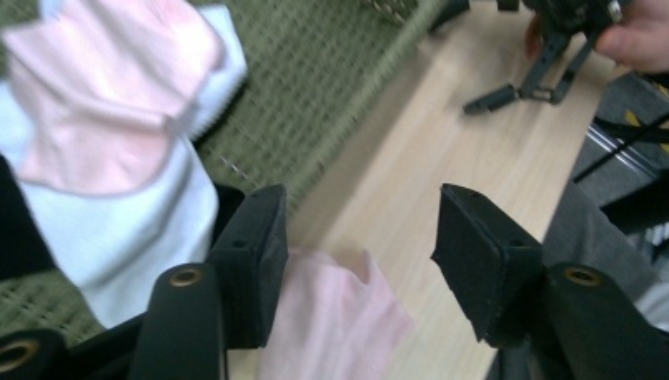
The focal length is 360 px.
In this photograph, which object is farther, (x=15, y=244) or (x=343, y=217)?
(x=343, y=217)

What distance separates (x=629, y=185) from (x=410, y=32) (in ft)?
4.95

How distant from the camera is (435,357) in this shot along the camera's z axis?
0.812ft

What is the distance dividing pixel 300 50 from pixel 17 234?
0.702ft

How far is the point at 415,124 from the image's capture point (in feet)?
0.96

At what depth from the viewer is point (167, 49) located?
0.745ft

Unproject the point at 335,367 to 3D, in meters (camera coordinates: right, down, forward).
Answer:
(0.000, 0.112, 0.227)

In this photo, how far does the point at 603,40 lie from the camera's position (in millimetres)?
259

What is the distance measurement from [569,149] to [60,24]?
1.284ft

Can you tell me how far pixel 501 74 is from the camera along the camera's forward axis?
335 millimetres

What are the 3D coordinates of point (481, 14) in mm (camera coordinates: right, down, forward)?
(142, -170, 348)

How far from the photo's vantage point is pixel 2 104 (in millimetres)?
189

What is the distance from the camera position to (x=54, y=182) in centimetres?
18.0

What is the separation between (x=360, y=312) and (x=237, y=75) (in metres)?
0.18

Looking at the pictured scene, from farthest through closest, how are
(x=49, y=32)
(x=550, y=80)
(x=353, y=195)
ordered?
(x=550, y=80) → (x=353, y=195) → (x=49, y=32)

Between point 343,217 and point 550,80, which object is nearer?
point 343,217

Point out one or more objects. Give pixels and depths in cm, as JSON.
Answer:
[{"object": "loose pink cloth", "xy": [333, 322], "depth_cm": 23.5}]

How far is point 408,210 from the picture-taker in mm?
271
